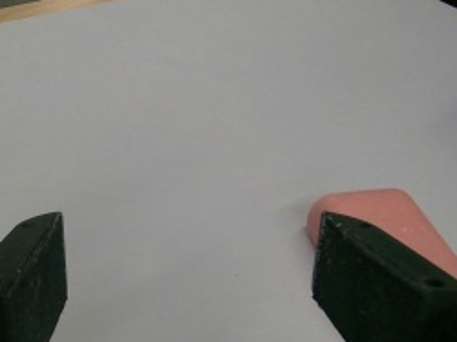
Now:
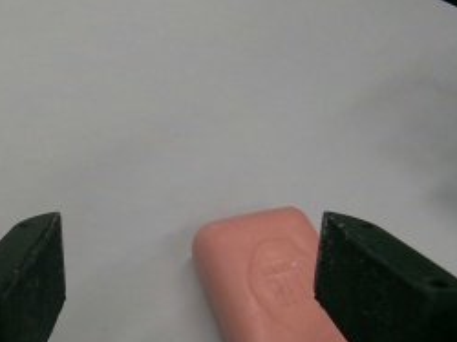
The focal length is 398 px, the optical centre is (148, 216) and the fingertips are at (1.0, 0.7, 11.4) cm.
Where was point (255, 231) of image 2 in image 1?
[368, 204]
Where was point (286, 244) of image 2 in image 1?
[396, 215]
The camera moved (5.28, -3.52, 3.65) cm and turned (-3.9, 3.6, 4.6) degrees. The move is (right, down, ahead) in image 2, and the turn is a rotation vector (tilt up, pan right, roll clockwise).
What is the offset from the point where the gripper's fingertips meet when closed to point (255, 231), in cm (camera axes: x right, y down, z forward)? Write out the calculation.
Same point in image 1: (368, 204)
Lens distortion: small
Without the rotation = (368, 204) rotated by (3.9, -3.6, -4.6) degrees = (335, 161)
Disparity in x = 335 - 255 = 80 px
Pixels from centre = 335 - 148 = 187 px
Depth = (focal length · move right - pixels from centre · move ahead) / disparity = (398 · 5.28 - 187 · 3.65) / 80 = (2101.44 - 682.55) / 80 = 1418.89 / 80 = 17.7 cm
Right of the camera = (x - centre x) · depth / focal length = (255 - 148) · 17.7 / 398 = 4.8 cm
Down from the camera = (y - centre y) · depth / focal length = (231 - 216) · 17.7 / 398 = 0.7 cm
From the fingertips = (right, down, depth) - fingertips = (4.8, 0.7, 17.7) - (1.0, 0.7, 11.4) = (3.8, 0.0, 6.3) cm
Between the fingers? no
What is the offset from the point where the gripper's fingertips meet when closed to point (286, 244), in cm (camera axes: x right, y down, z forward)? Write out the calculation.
Same point in image 1: (396, 215)
Lens distortion: small
Without the rotation = (396, 215) rotated by (3.9, -3.6, -4.6) degrees = (362, 170)
Disparity in x = 362 - 286 = 76 px
Pixels from centre = 362 - 148 = 214 px
Depth = (focal length · move right - pixels from centre · move ahead) / disparity = (398 · 5.28 - 214 · 3.65) / 76 = (2101.44 - 781.1) / 76 = 1320.34 / 76 = 17.4 cm
Right of the camera = (x - centre x) · depth / focal length = (286 - 148) · 17.4 / 398 = 6.0 cm
Down from the camera = (y - centre y) · depth / focal length = (244 - 216) · 17.4 / 398 = 1.2 cm
From the fingertips = (right, down, depth) - fingertips = (6.0, 1.2, 17.4) - (1.0, 0.7, 11.4) = (5.0, 0.5, 6.0) cm
Between the fingers? no
